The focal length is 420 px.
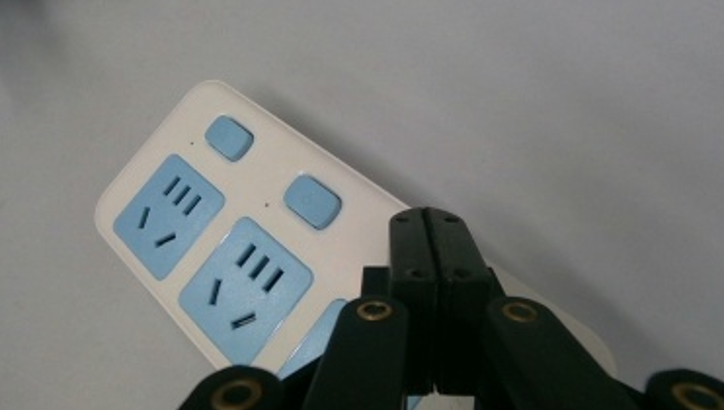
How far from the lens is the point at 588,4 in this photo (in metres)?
0.151

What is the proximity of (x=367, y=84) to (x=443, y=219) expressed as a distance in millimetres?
91

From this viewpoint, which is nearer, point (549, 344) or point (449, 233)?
point (549, 344)

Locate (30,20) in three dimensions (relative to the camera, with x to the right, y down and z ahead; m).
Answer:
(-0.204, -0.113, 0.269)

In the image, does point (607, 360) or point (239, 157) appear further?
point (239, 157)

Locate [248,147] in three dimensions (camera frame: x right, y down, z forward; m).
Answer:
(-0.037, -0.019, 0.142)

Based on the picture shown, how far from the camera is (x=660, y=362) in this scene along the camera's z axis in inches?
4.34

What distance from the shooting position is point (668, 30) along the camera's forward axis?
0.139 m

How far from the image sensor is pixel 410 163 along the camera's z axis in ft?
0.505

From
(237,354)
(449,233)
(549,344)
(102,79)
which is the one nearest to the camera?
(549,344)

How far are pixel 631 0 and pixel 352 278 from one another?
138mm

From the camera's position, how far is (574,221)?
0.129 m

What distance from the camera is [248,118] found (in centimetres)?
14.6

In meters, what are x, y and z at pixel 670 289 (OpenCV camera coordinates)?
(0.087, 0.024, 0.115)

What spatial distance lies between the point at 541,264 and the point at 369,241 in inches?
2.16

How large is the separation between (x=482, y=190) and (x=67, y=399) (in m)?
0.179

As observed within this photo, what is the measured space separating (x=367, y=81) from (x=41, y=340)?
0.576 feet

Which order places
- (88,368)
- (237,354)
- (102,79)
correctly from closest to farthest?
(237,354), (88,368), (102,79)

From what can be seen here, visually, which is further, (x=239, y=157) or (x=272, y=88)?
(x=272, y=88)

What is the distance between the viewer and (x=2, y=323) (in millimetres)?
194

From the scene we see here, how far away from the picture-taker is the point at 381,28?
0.179 m

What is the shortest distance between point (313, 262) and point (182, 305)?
0.145 ft

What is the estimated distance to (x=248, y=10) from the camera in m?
0.209
